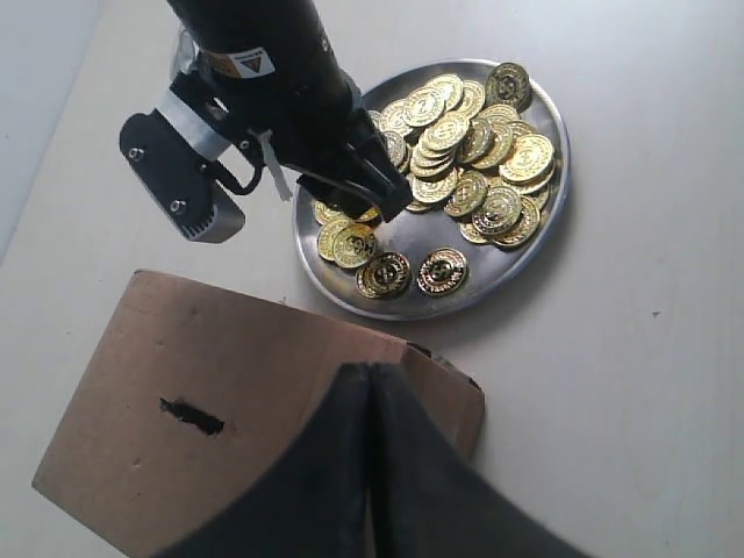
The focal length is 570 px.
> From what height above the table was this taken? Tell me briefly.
It's 32.8 centimetres up.
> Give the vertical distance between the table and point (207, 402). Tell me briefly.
It's 10.5 centimetres up.
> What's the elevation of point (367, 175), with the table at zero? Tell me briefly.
Its height is 8.7 centimetres.
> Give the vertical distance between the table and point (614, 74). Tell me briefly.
Its height is 0.0 centimetres.
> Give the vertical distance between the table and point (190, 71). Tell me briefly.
It's 18.0 centimetres up.
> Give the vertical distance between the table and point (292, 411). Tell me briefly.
Its height is 10.5 centimetres.
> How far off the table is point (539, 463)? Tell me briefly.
It's 0.0 centimetres up.
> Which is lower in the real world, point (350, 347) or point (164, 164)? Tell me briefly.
Point (350, 347) is lower.
